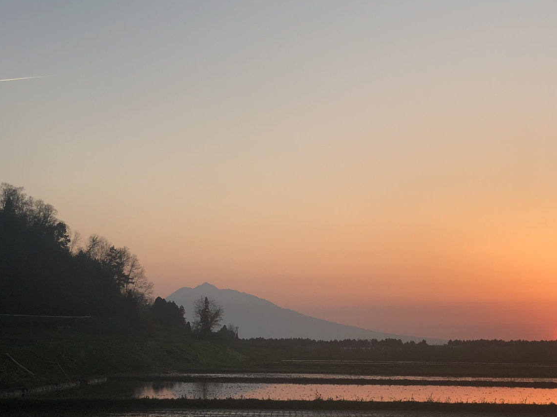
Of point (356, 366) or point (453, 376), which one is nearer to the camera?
point (453, 376)

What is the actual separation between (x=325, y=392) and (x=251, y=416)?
1123 cm

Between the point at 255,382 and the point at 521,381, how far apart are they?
61.1 ft

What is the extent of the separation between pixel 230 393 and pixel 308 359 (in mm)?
41446

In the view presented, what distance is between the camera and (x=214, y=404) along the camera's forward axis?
89.8 feet

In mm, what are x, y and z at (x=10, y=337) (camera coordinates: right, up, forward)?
(-21005, -10184, 47876)

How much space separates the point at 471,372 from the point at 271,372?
1709 centimetres

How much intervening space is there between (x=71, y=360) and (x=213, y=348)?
1397 inches

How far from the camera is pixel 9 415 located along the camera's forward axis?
23798 millimetres

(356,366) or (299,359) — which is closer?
(356,366)

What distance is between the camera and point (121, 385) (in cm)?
3899

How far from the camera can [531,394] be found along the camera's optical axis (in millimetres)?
34236

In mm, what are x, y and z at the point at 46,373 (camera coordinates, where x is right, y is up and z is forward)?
(-14931, -10638, 39138)

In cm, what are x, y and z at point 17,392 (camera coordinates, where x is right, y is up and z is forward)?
(-1364, -968, 3183)

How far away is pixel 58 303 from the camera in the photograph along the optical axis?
244 feet

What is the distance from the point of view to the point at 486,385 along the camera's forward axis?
39625 mm

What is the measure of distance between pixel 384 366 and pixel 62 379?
98.9 feet

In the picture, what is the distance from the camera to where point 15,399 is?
88.6 ft

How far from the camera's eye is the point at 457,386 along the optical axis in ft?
127

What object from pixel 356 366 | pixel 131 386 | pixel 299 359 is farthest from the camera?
pixel 299 359

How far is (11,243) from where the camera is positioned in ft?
260

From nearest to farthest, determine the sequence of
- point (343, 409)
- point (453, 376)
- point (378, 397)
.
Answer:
point (343, 409)
point (378, 397)
point (453, 376)

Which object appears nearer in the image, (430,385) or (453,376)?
(430,385)
